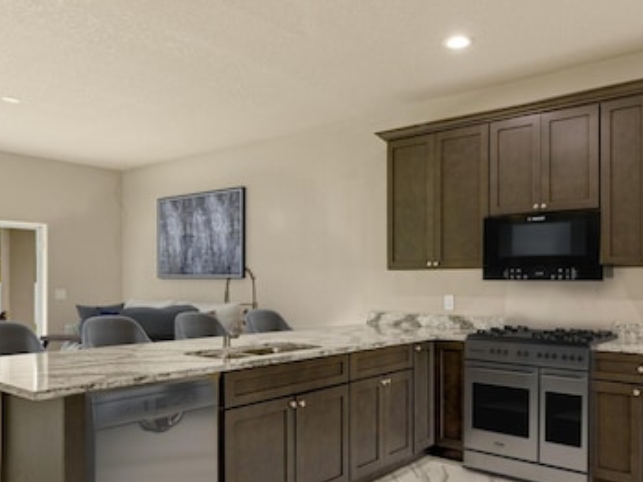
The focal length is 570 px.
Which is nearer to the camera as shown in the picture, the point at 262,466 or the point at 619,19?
the point at 262,466

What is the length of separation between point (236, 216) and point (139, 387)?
410cm

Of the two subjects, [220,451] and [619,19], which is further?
[619,19]

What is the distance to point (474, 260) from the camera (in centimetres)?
409

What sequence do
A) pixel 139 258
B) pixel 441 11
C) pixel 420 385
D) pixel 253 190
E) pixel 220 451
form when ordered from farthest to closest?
pixel 139 258, pixel 253 190, pixel 420 385, pixel 441 11, pixel 220 451

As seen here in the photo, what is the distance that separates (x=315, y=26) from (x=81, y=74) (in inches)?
75.5

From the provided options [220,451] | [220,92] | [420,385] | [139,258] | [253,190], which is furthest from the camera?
[139,258]

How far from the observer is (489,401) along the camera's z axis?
3.60m

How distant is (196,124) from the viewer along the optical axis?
562cm

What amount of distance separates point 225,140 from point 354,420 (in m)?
3.81

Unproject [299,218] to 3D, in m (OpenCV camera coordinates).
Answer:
(-0.20, -0.21, 5.64)

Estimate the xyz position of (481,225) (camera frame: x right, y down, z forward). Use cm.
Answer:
(116, -11, 407)

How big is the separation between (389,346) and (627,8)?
7.60 ft

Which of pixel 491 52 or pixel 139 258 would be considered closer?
pixel 491 52

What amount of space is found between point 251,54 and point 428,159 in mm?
1486

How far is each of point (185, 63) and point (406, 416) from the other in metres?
2.82

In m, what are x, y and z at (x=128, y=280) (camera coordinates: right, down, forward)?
(-2.53, 0.54, 7.70)

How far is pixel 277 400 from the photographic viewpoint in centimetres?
277

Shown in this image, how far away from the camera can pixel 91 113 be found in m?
5.31

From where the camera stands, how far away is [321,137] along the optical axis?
5513mm

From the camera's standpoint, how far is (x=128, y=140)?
6.28 metres

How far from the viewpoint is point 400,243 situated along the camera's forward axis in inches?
178

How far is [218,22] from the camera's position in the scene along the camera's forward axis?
3.45 meters
